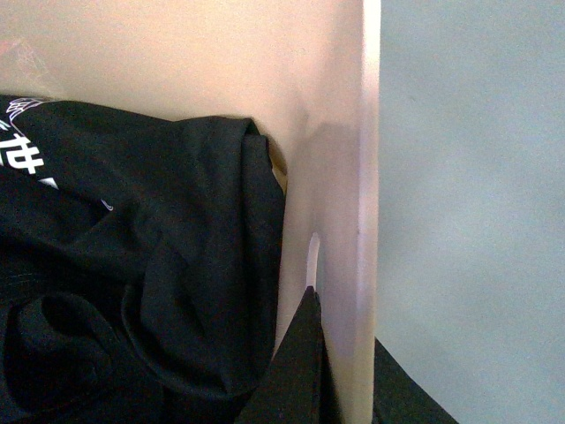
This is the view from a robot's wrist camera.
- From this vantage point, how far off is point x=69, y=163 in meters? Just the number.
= 0.210
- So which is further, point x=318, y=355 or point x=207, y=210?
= point x=207, y=210
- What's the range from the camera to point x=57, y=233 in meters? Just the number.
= 0.208
